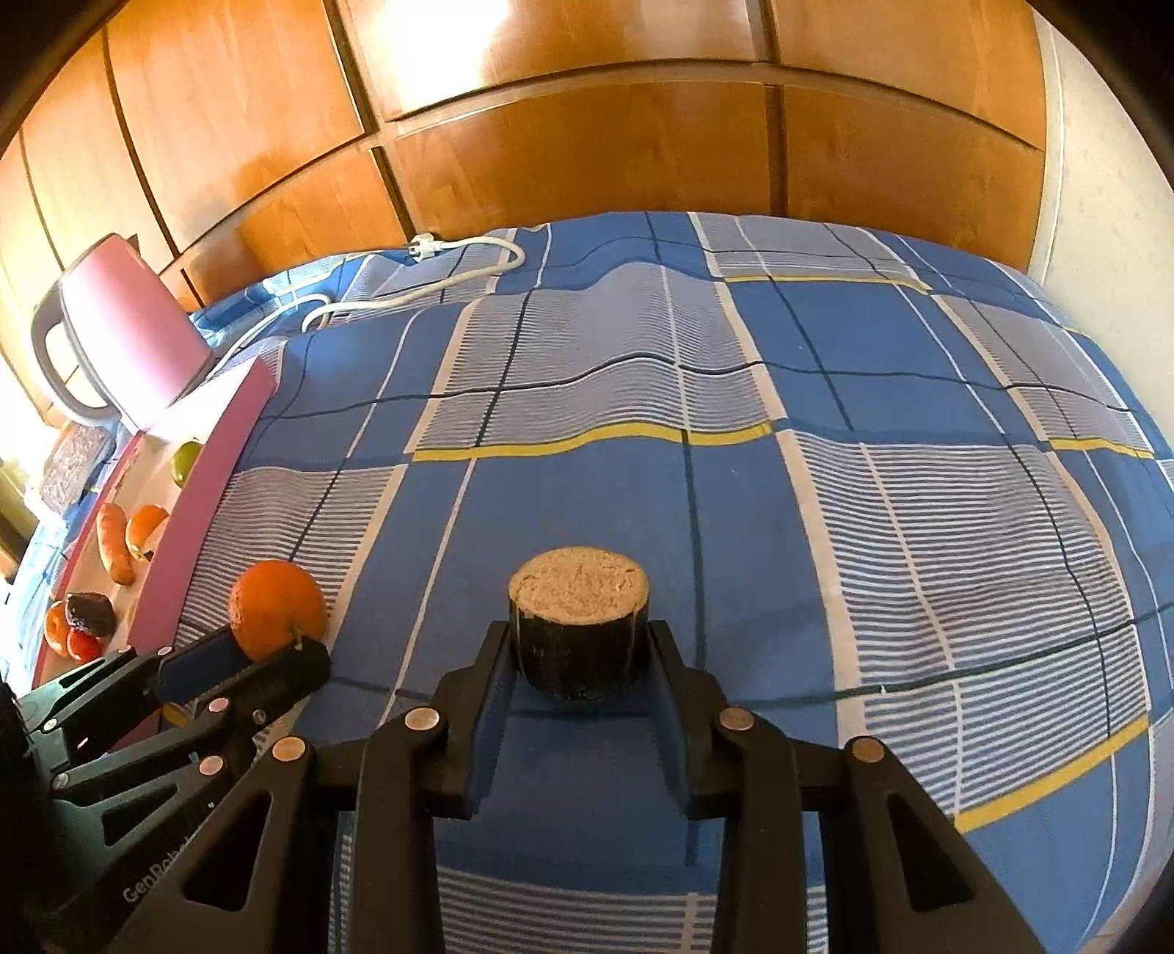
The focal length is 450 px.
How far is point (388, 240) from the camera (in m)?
0.40
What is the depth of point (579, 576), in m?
0.11
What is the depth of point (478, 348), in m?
0.25
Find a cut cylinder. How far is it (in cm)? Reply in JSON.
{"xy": [577, 601], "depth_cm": 10.2}
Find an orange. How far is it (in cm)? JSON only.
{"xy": [275, 601], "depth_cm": 12.7}
